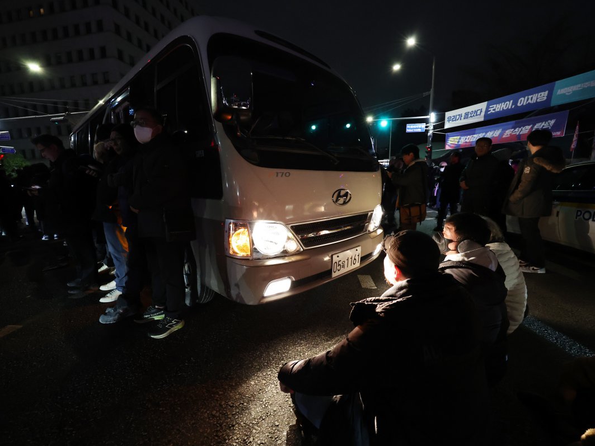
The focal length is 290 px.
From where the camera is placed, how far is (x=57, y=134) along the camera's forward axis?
135 feet

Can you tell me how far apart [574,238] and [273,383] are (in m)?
5.17

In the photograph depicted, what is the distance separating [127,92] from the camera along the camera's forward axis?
378 centimetres

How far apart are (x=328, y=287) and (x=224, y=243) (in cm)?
194

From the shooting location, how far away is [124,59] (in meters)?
39.4

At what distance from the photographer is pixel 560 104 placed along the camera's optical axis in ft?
48.4

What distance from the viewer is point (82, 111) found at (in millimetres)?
38208

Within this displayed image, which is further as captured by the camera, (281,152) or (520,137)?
(520,137)

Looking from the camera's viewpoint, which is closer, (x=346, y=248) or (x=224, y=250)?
(x=224, y=250)

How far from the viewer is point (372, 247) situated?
3.30m

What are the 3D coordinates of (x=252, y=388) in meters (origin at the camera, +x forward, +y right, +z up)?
(2.09, -0.33, -1.21)

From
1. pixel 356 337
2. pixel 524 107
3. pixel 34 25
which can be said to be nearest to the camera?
pixel 356 337

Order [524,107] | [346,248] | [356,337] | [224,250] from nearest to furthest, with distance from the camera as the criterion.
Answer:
1. [356,337]
2. [224,250]
3. [346,248]
4. [524,107]

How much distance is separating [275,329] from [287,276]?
785 millimetres

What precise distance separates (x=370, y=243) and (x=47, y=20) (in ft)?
188

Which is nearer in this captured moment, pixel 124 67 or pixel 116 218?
pixel 116 218

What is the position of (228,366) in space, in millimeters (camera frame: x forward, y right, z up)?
(2319, -565, -1169)

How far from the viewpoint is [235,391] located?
204cm

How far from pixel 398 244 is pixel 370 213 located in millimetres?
2123

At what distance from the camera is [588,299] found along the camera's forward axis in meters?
3.52

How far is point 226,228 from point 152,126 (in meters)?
1.15

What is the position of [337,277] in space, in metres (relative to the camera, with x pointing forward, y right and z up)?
(2.82, 0.39, -0.54)

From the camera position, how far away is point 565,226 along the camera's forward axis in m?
4.67
